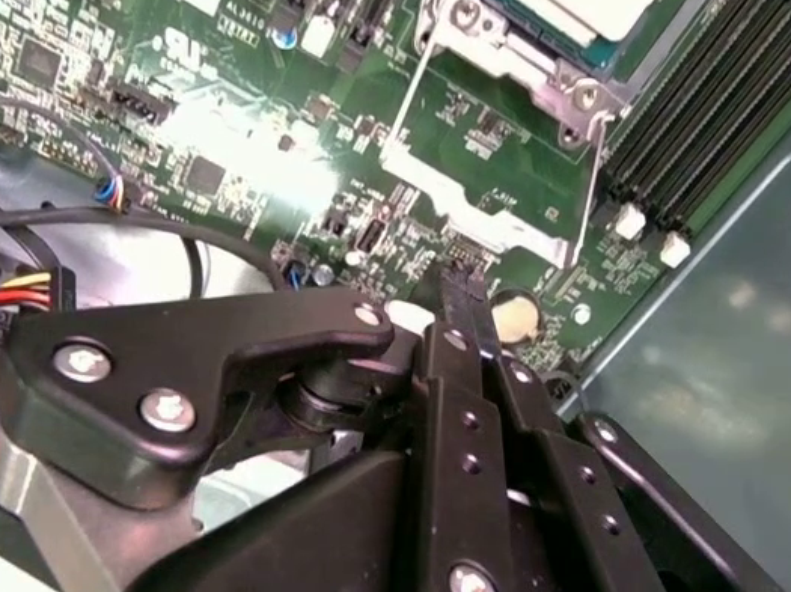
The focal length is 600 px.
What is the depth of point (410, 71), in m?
0.188
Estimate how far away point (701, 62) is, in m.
0.186
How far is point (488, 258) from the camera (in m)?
0.222
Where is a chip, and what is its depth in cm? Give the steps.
Location: (38, 64)
Edge pixels: (18, 57), (58, 70)
Span in the image = √((58 − 18)² + (70 − 57)²) = 42 px
Real span ≈ 1.2 cm
Depth = focal length × real span / span in the image = 600 × 1.2 / 42 = 17.1 cm
